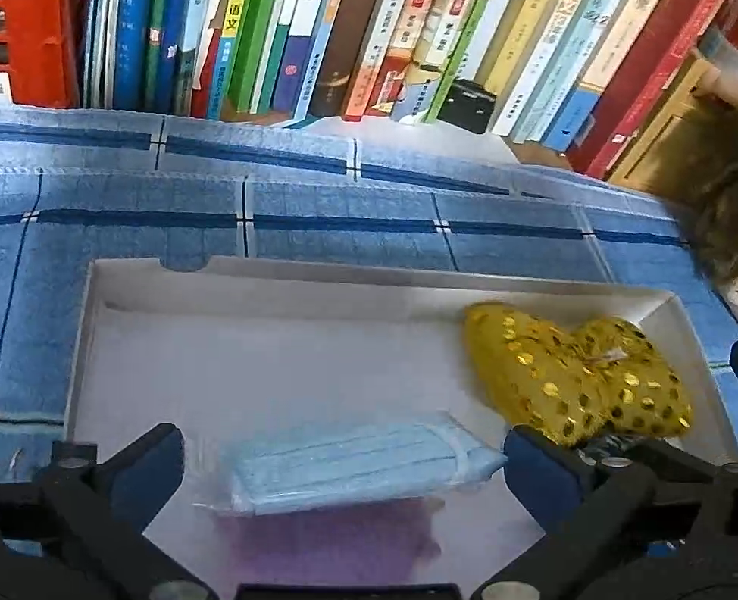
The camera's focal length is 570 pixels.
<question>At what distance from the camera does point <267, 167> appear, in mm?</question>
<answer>288 mm</answer>
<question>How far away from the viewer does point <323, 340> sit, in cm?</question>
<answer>23.1 cm</answer>
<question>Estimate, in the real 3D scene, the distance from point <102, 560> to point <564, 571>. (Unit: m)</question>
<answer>0.060 m</answer>
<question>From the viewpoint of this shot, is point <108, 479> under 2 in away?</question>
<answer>no</answer>
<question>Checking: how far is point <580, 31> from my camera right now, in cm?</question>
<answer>32.2 cm</answer>
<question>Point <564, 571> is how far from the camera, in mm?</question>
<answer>65 mm</answer>
